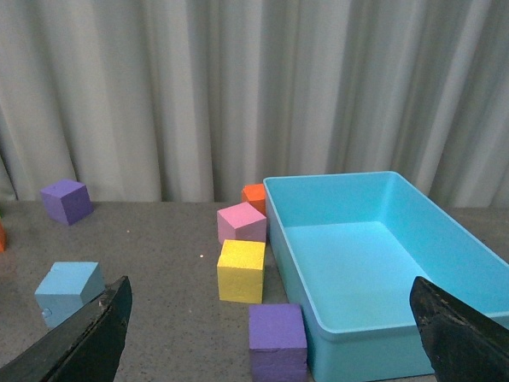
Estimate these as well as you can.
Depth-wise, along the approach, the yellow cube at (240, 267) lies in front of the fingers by 26.2 cm.
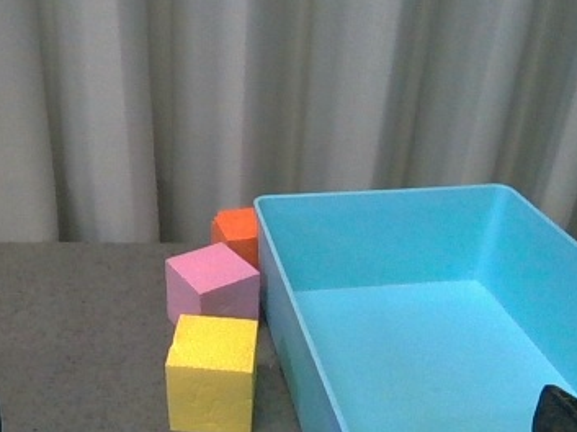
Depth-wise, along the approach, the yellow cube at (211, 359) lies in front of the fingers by 27.0 cm.
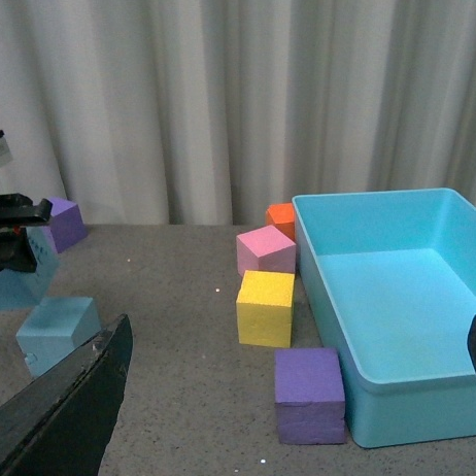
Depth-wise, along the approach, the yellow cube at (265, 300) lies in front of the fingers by 26.7 cm.
